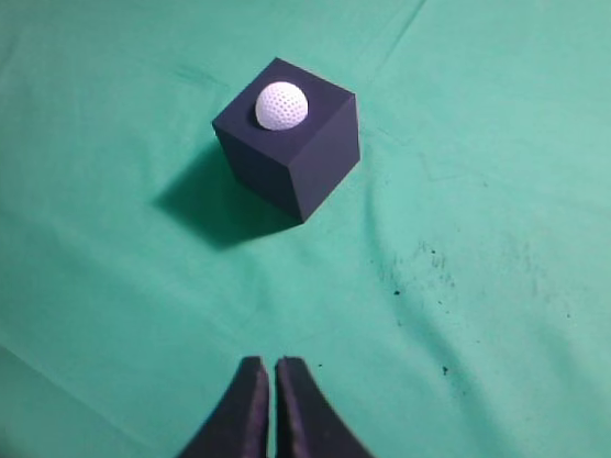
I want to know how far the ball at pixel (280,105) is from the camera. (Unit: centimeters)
39.1 cm
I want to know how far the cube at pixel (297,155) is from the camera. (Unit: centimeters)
38.2 cm
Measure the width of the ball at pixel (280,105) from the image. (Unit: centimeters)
3.9 cm
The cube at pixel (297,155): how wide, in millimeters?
113 mm
